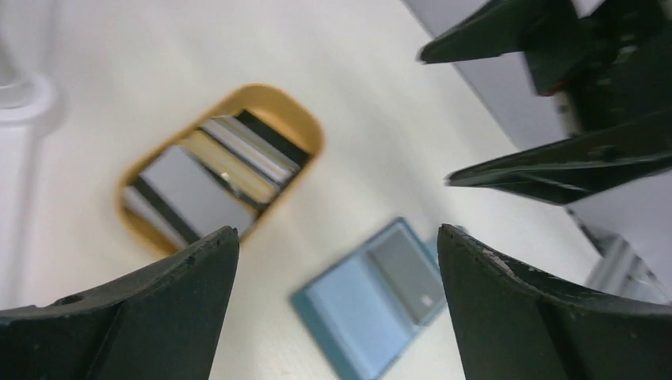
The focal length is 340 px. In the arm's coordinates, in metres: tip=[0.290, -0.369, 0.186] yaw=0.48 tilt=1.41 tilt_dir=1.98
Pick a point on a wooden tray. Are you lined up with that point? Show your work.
Wooden tray: at (262, 99)
Going straight down, the gripper lands at: (259, 306)
Error right in the image: about -0.024 m
Error up in the image: about 0.198 m
Image right, in the arm's axes = (cos(yaw), sin(yaw)) = (cos(0.48), sin(0.48)) = (0.887, 0.462)
Image up, in the arm's axes = (-sin(yaw), cos(yaw)) = (-0.462, 0.887)
Move = error right * image right + error up * image up = -0.024 * (0.887, 0.462) + 0.198 * (-0.462, 0.887) = (-0.113, 0.165) m
Goal = tip + move = (0.290, -0.369) + (-0.113, 0.165) = (0.177, -0.204) m
Length of the move = sqrt((-0.113)^2 + 0.165^2) = 0.200 m
Lined up (within 0.02 m)? 0.200 >= 0.02, so no
